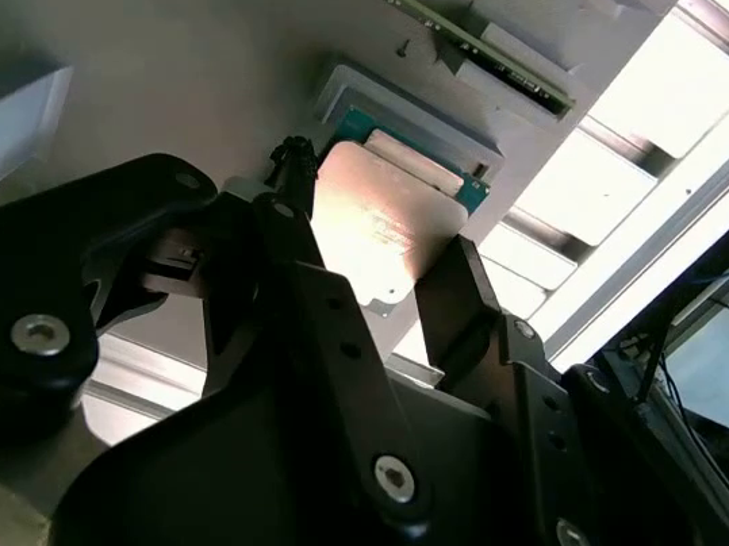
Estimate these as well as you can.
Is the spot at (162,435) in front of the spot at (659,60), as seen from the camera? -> Yes
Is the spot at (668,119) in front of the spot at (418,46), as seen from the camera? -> No
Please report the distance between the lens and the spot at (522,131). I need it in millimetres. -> 166
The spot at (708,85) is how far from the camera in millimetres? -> 168
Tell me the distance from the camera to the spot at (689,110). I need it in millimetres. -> 172
